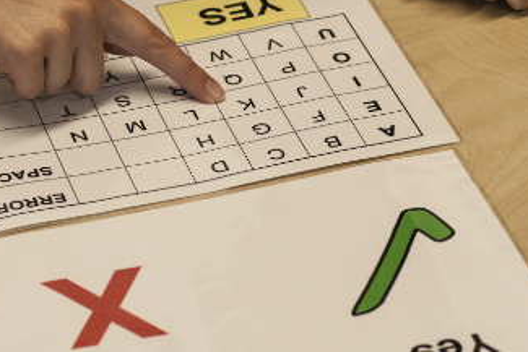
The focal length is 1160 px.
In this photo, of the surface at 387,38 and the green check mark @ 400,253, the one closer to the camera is the green check mark @ 400,253.
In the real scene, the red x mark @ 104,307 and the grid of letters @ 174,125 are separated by 128 mm, point to point.
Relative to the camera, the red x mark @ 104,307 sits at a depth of 546 mm.
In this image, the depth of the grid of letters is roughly 633 mm.
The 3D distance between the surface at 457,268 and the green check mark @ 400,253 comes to 29 mm.
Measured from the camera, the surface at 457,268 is 569 mm away.
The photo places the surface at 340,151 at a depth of 621 mm.
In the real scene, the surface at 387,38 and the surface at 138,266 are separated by 229 mm, point to point.
